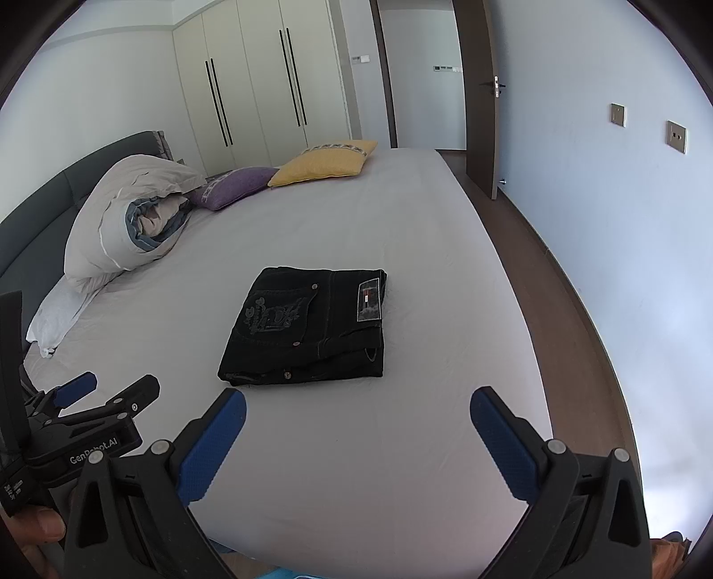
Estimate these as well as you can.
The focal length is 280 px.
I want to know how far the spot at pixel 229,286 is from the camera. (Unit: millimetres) 683 millimetres, roughly.
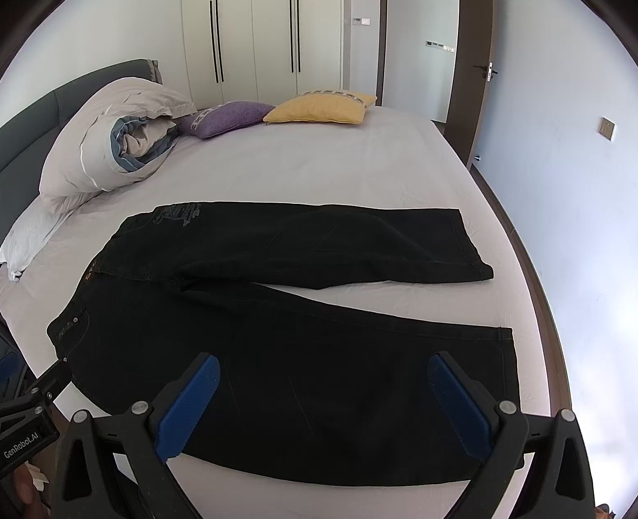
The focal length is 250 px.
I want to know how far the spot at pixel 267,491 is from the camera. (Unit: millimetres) 171 millimetres, roughly.
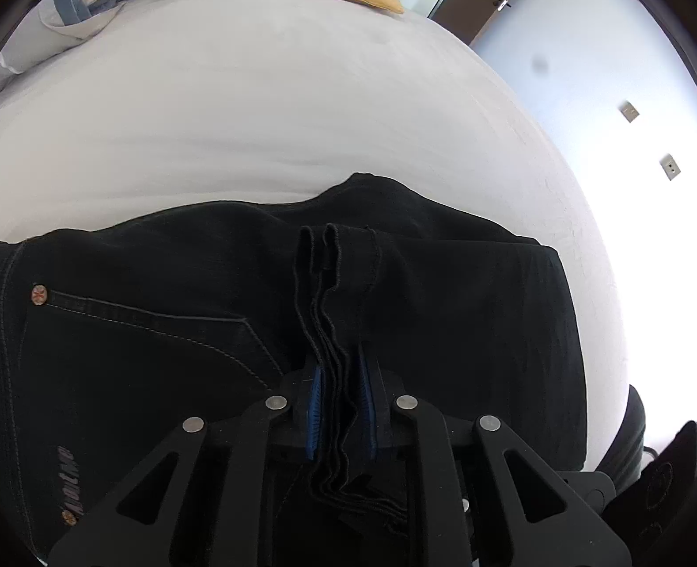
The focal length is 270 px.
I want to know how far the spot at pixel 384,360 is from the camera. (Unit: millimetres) 130 millimetres, roughly.
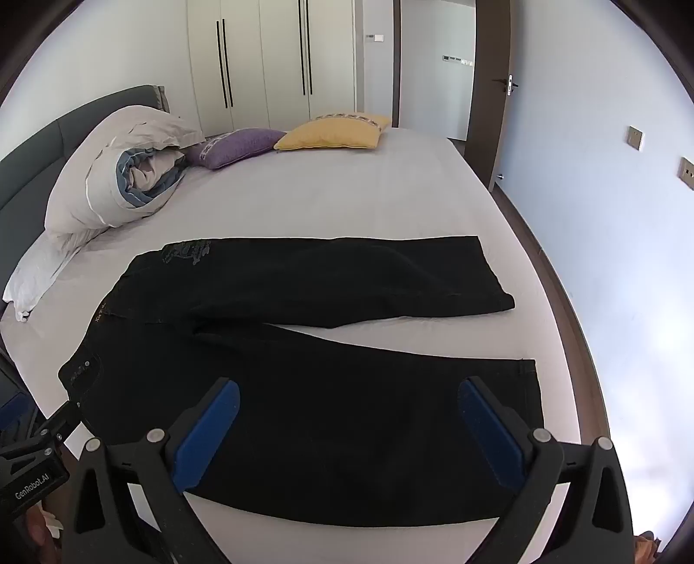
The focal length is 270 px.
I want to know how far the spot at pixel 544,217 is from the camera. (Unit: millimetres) 1324 millimetres, roughly.
